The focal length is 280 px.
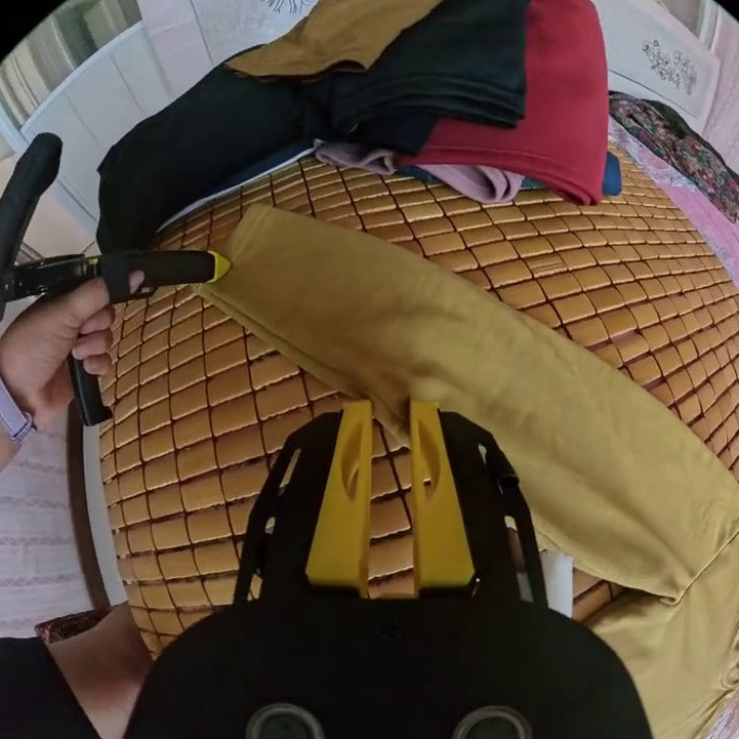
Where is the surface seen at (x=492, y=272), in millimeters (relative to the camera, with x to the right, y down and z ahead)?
(88, -73, 191)

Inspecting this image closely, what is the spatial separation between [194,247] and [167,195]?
0.07m

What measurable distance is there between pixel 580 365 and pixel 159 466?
0.29 m

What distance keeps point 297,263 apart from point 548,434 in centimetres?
20.8

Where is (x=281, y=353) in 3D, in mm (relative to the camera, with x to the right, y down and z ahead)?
(-58, -11, 183)

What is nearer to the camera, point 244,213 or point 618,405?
point 618,405

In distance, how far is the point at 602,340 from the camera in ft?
0.53

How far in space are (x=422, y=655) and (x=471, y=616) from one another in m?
0.01

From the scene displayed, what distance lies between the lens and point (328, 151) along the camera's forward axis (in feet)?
0.81

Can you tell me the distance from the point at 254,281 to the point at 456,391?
16.9 cm

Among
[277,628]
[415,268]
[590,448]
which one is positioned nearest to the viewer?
[277,628]

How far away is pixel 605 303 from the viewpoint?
0.17 m

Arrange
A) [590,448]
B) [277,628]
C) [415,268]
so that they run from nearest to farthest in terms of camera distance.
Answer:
[277,628] < [590,448] < [415,268]

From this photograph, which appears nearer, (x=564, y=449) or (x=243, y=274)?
(x=564, y=449)

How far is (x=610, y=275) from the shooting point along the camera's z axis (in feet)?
0.59

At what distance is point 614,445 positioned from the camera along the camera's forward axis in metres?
0.13

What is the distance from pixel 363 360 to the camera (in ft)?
0.56

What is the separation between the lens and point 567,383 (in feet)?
0.49

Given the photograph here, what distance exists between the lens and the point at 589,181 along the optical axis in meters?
0.16

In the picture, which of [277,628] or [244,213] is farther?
[244,213]

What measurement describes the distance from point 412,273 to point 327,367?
0.09 meters

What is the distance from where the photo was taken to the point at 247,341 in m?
0.19

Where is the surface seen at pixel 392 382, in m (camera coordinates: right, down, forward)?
(0.013, 0.007, 0.161)
